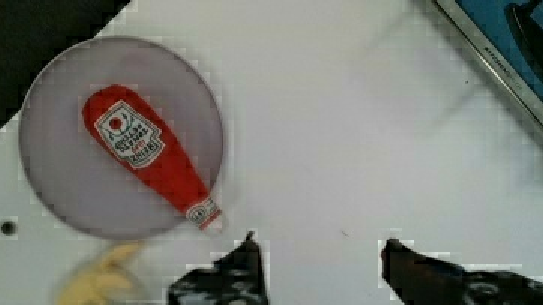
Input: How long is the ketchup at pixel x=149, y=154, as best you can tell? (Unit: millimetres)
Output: 198 mm
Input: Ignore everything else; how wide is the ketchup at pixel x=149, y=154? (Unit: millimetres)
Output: 56 mm
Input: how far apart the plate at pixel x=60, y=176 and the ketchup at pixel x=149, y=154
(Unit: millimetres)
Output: 123 mm
